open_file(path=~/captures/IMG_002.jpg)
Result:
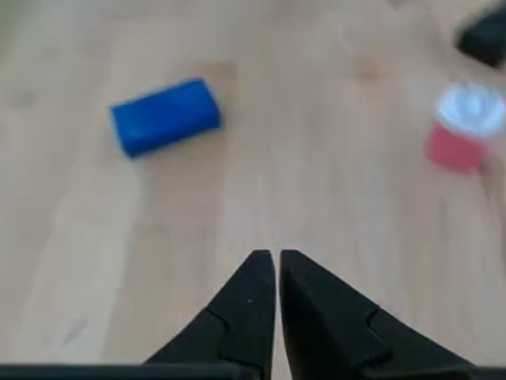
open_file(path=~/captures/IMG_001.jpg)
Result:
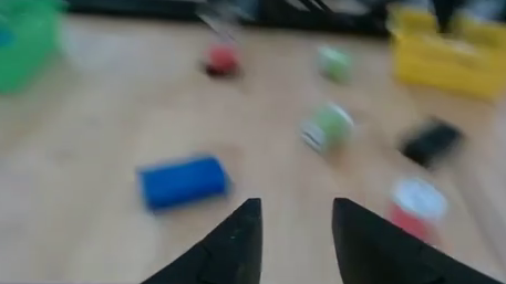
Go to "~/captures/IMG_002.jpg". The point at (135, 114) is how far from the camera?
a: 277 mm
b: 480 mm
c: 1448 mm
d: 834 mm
a
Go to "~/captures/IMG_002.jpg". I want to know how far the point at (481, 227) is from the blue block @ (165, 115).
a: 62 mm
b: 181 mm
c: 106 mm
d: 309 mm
b
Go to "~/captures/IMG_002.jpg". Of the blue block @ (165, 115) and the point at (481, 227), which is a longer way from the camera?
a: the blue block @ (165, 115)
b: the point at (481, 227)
a
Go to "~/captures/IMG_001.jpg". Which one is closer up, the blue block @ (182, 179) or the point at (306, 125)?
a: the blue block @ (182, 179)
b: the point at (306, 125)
a
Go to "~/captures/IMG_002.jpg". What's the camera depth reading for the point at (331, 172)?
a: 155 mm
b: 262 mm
b
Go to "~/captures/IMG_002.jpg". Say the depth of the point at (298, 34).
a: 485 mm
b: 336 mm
b
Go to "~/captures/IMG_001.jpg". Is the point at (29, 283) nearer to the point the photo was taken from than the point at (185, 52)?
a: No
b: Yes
b
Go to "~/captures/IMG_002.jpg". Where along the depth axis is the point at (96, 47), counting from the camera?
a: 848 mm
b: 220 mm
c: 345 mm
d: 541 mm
c
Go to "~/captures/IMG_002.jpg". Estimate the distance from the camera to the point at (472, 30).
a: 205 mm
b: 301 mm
b
